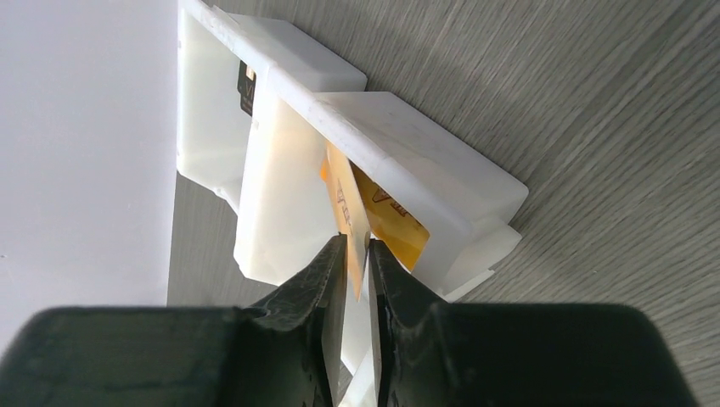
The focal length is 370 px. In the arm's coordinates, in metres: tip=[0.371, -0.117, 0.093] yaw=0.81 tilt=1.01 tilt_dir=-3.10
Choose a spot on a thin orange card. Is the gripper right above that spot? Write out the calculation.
Thin orange card: at (346, 199)
Spot straight below the gripper: (357, 245)
Offset right in the picture: about -0.013 m
Offset up in the picture: about 0.017 m
Picture right, in the arm's axes = (cos(yaw), sin(yaw)) = (cos(0.81), sin(0.81)) = (0.689, 0.724)
Picture up, in the arm's axes = (-sin(yaw), cos(yaw)) = (-0.724, 0.689)
Move = offset right * picture right + offset up * picture up = -0.013 * (0.689, 0.724) + 0.017 * (-0.724, 0.689) = (-0.021, 0.002) m
Target = tip + move = (0.371, -0.117) + (-0.021, 0.002) = (0.350, -0.115) m
Distance to move = sqrt((-0.021)^2 + 0.002^2) = 0.021 m
Lined up (within 0.02 m)? 0.021 >= 0.02, so no
